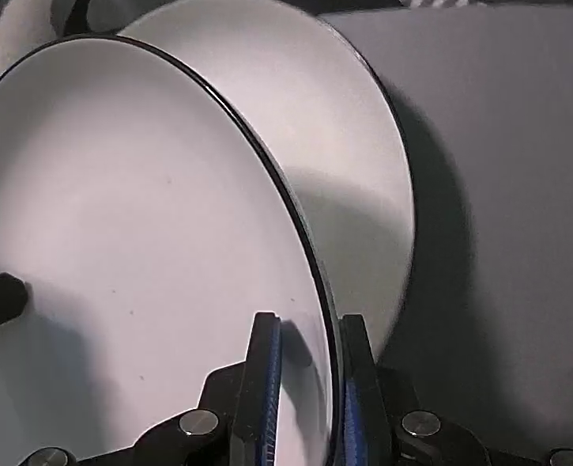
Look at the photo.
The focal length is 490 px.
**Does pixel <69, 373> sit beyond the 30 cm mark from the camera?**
no

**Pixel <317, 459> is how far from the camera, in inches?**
Approximately 4.3 in.

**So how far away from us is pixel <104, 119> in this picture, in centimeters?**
Approximately 14.5 cm.

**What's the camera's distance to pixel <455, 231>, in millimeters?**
157 mm or so.

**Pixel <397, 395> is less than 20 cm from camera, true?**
yes

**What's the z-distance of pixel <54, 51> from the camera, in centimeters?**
I'd estimate 13.4 cm.

